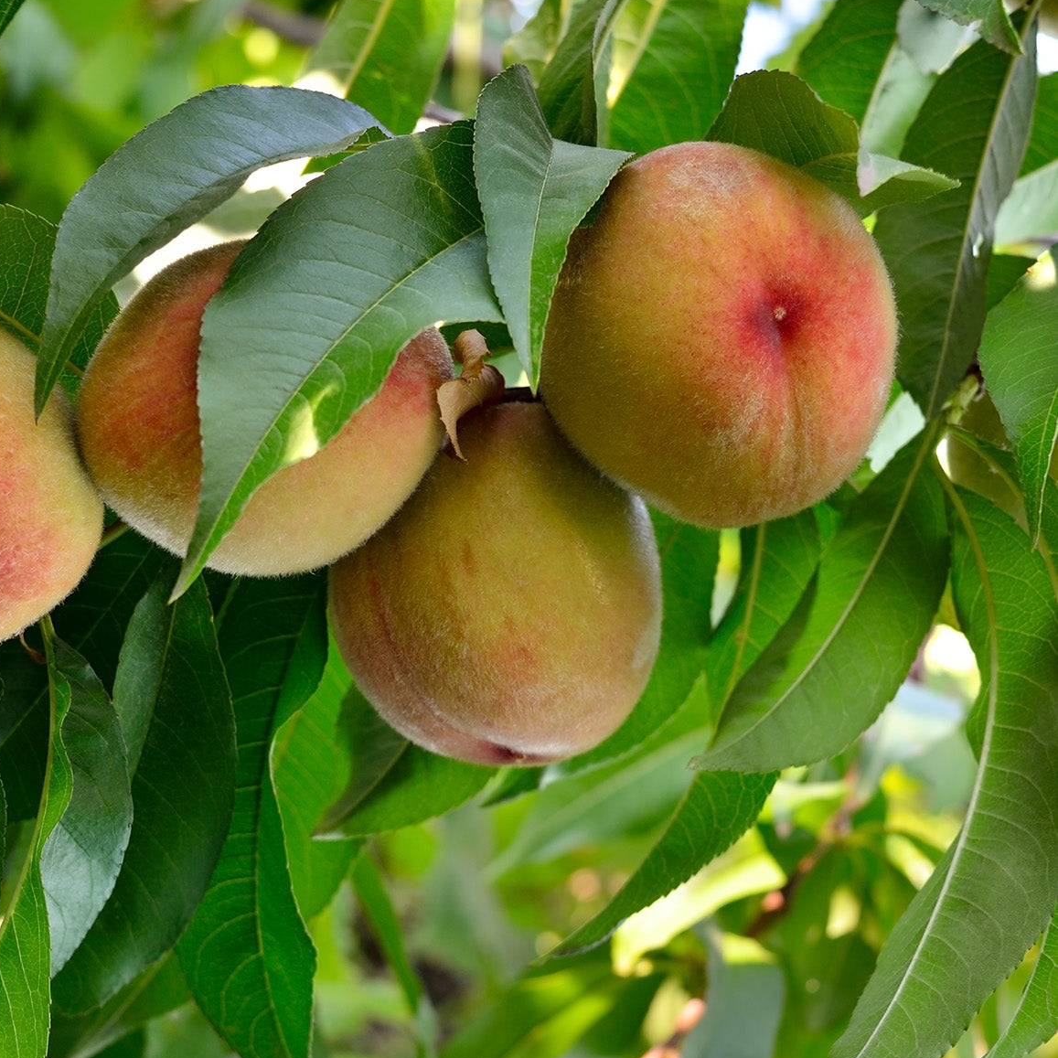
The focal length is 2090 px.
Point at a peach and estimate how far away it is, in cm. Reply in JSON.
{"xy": [720, 337], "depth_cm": 35.1}
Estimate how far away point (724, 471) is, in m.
0.360
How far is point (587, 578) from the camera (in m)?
0.383
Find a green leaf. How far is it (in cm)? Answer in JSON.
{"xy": [333, 309], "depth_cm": 33.3}
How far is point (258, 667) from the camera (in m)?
0.429
